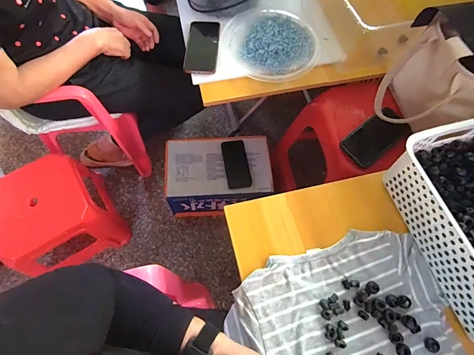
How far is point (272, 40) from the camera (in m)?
0.683
